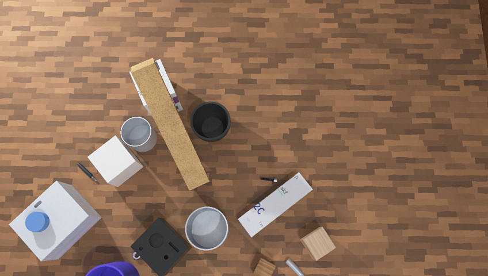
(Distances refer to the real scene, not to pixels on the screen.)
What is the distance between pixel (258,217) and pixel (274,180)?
around 7.7 centimeters
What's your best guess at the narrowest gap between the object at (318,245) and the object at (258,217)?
around 5.7 centimeters
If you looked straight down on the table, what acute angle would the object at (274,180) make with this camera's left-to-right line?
around 7 degrees
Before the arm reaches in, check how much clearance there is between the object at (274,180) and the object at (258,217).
around 1.0 centimeters
